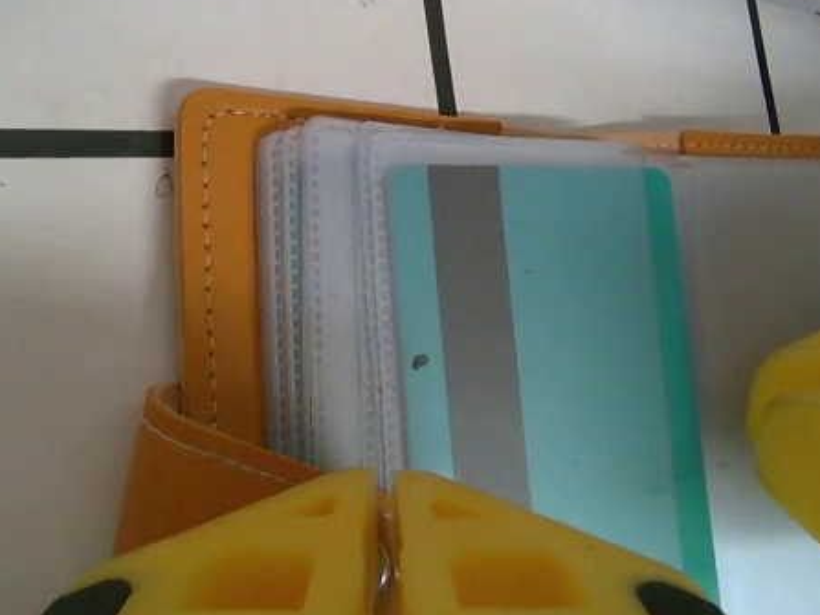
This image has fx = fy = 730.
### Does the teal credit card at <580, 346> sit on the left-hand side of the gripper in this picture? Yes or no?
no

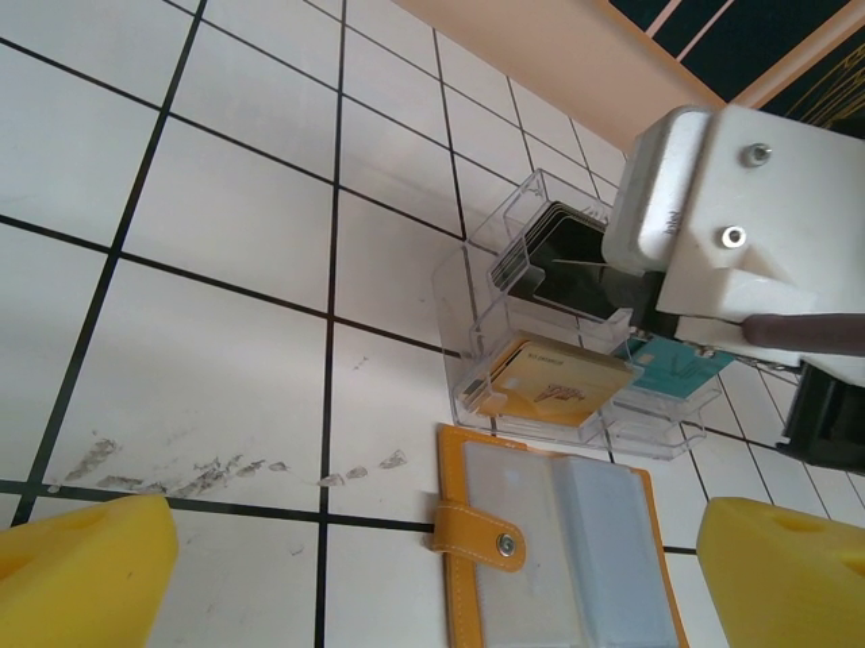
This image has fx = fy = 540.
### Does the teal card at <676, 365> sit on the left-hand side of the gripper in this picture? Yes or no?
no

